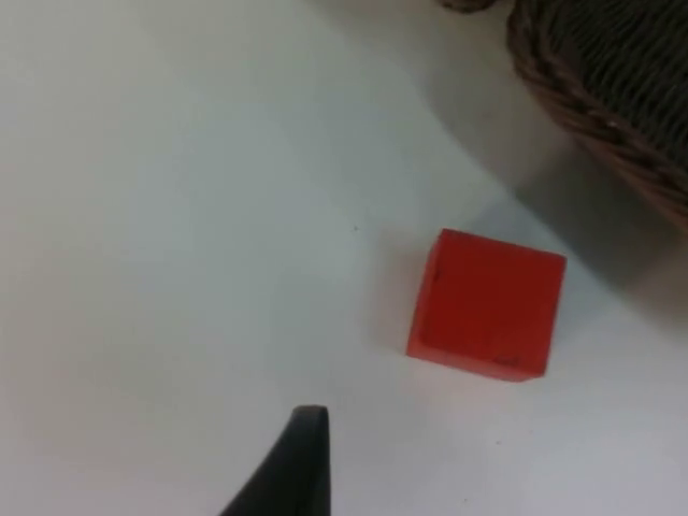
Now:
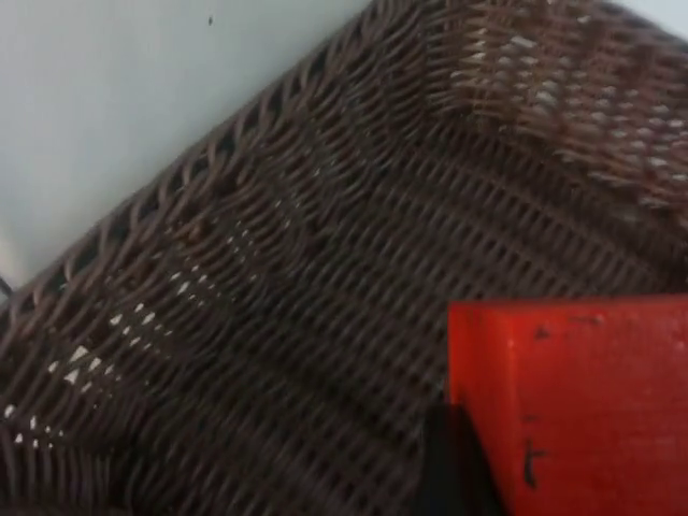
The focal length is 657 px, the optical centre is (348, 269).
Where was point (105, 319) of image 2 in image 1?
out of view
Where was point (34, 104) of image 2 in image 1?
out of view
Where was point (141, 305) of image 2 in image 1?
out of view
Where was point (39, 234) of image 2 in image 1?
out of view
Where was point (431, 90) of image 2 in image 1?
out of view
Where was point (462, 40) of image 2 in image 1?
out of view
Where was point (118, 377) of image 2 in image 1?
out of view
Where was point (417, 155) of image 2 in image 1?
out of view
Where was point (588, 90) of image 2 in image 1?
out of view
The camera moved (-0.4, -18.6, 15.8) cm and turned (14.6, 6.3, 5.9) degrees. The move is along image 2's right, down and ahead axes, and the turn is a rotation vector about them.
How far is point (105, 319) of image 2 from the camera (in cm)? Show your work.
Match in image 1: out of view, so can't triangulate
Depth: about 20.8 cm
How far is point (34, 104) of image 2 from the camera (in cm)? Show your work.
Match in image 1: out of view, so can't triangulate
Depth: about 21.2 cm
